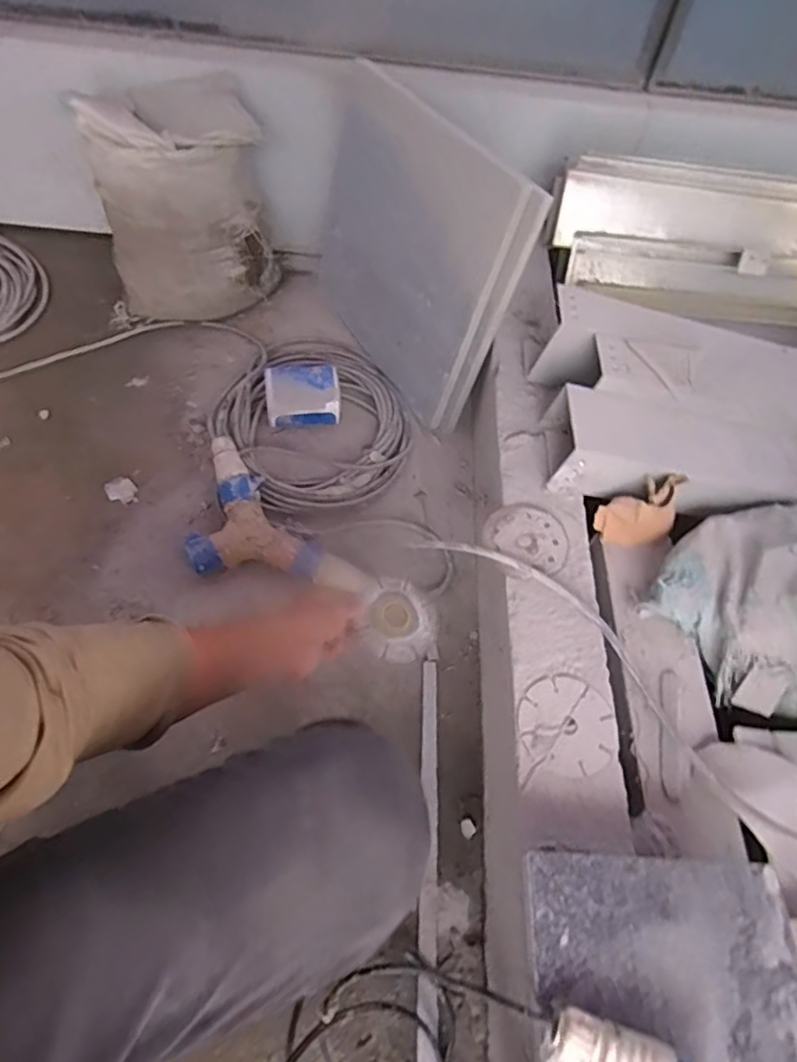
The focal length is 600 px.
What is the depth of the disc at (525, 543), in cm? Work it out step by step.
Edges: (486, 521), (568, 557)
True size ≈ 11.2 cm
Apparent size = sqrt((568 - 486)^2 + (557 - 521)^2) = 90 px
Depth = focal length * true size / apparent size = 600 * 11.2 / 90 = 74.7 cm
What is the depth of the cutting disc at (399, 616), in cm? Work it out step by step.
Edges: (398, 580), (398, 664)
True size ≈ 9.5 cm
Apparent size = 664 - 580 = 84 px
Depth = focal length * true size / apparent size = 600 * 9.5 / 84 = 67.9 cm
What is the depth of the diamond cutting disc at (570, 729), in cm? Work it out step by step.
Edges: (567, 673), (567, 778)
True size ≈ 11.0 cm
Apparent size = 778 - 673 = 105 px
Depth = focal length * true size / apparent size = 600 * 11.0 / 105 = 62.9 cm
